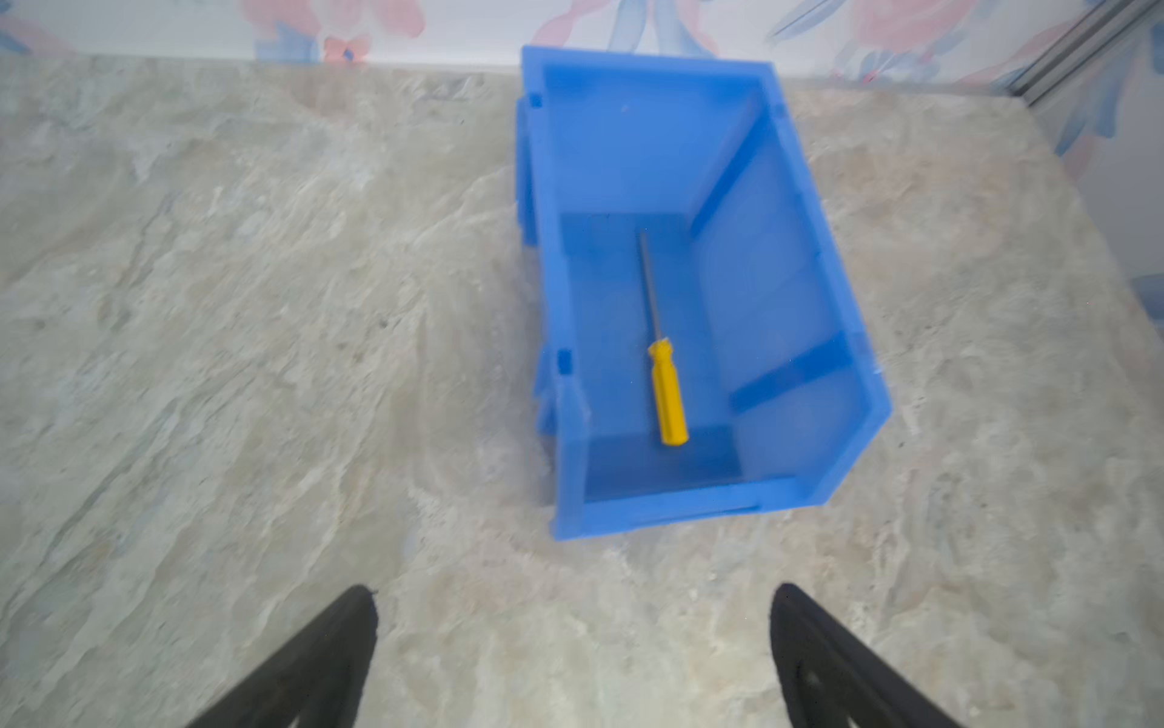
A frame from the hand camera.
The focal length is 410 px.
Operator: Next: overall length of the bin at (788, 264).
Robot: Around 24 centimeters long.
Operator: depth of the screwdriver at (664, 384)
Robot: That's 28 centimeters.
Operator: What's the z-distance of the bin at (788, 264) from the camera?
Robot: Around 23 centimeters.
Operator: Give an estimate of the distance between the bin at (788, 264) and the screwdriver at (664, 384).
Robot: They're about 10 centimeters apart.
